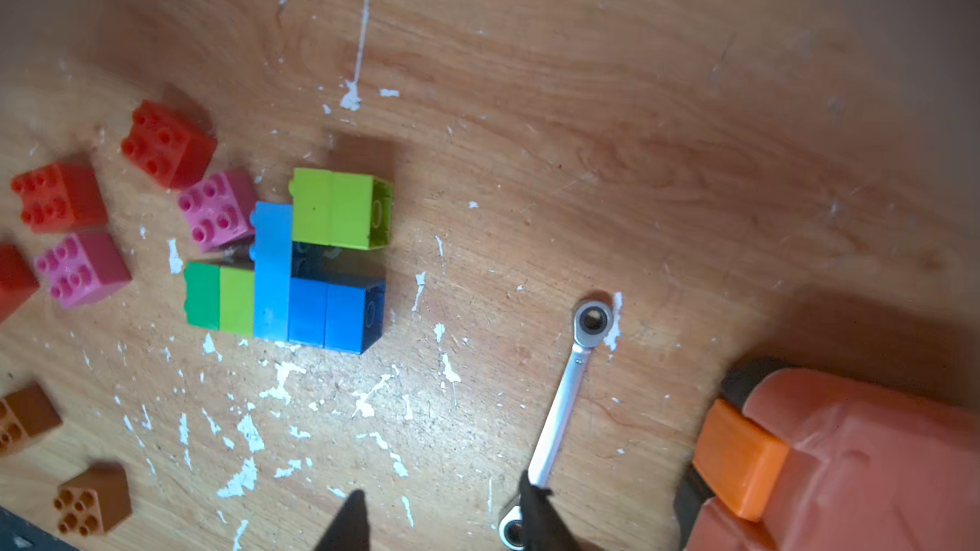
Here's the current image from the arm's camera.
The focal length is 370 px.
> If you removed whichever of the pink square brick at column 83, row 267 or the lime plastic brick at column 341, row 203 is further right in the image, which would remain?
the pink square brick
> To carry the lime plastic brick at column 341, row 203 over to the pink square brick at column 83, row 267, should the arm head toward the right side of the frame?
no
